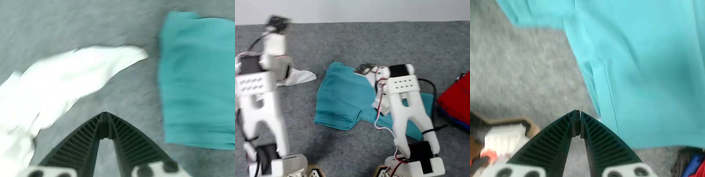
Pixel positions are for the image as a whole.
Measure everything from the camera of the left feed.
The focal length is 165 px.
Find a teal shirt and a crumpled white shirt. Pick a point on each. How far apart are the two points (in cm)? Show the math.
Teal shirt: at (194, 81), depth ≈ 26.7 cm
Crumpled white shirt: at (73, 81), depth ≈ 24.0 cm
Offset in the image plane ≈ 18.8 cm
Depth offset = 26.7 − 24.0 = 2.7 cm
Distance = √(offset in the image plane² + depth offset²) = √(18.8² + 2.7²) = 19.0 cm
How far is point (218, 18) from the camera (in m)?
0.263
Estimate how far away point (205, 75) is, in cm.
26.5
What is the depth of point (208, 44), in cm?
26.4
